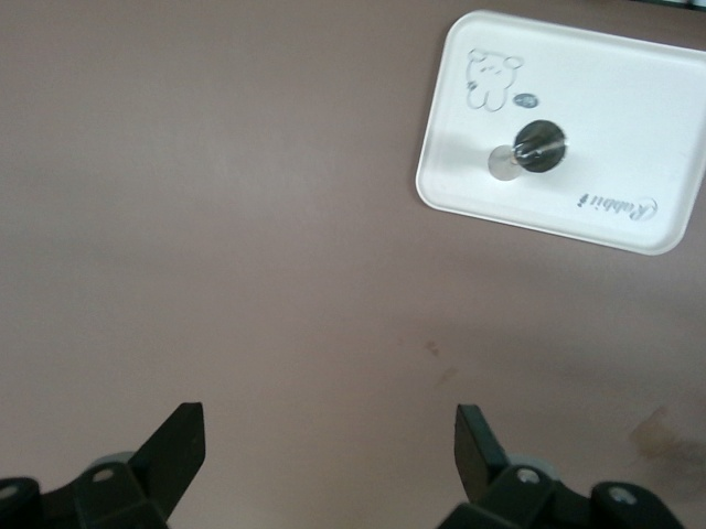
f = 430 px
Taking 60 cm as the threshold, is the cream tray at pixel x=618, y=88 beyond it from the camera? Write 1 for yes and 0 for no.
0
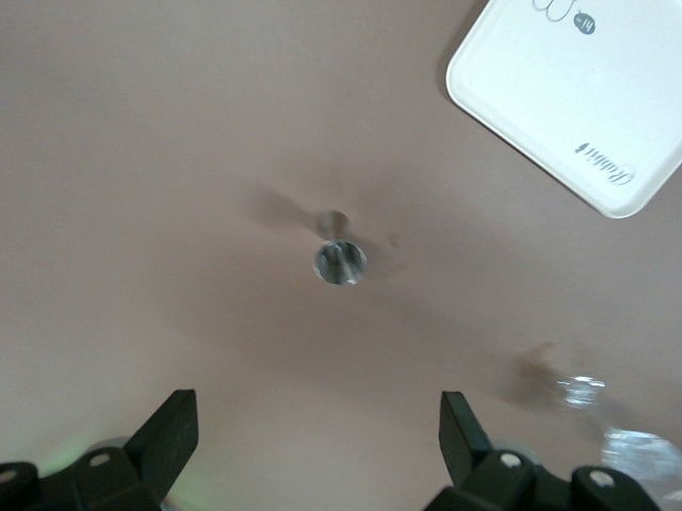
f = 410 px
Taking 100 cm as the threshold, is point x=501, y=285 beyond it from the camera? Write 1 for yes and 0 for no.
0
